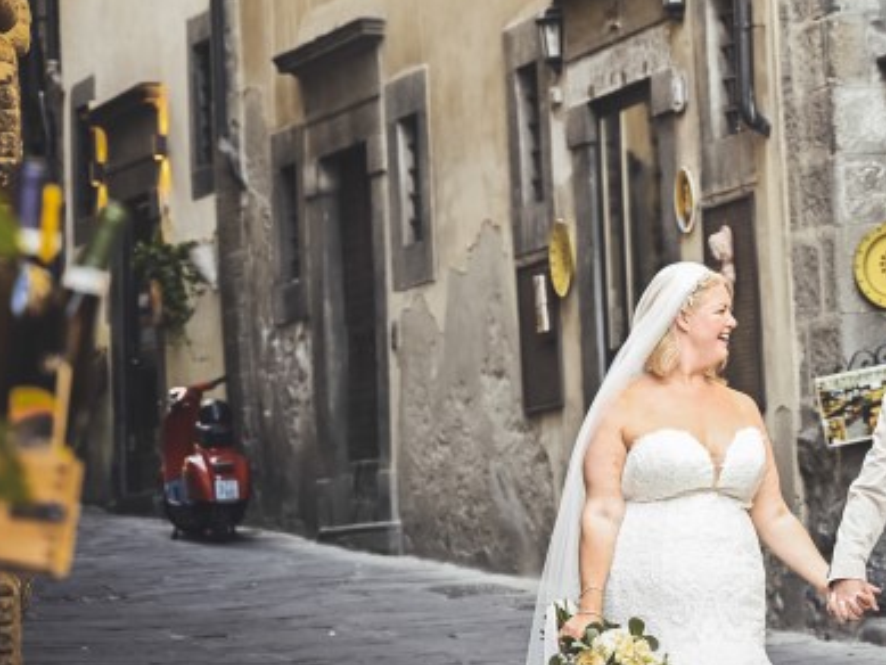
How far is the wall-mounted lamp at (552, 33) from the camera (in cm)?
1971.9
